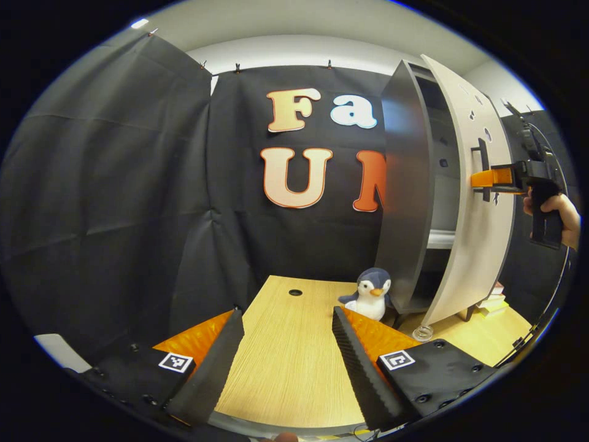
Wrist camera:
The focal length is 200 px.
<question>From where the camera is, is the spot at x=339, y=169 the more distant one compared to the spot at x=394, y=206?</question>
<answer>yes</answer>
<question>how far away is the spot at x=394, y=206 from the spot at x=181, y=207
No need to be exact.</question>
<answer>85 centimeters</answer>
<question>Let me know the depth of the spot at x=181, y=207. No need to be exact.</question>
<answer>75 centimeters</answer>
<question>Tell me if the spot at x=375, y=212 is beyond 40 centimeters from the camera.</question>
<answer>yes</answer>
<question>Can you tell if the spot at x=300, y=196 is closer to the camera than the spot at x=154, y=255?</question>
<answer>no</answer>
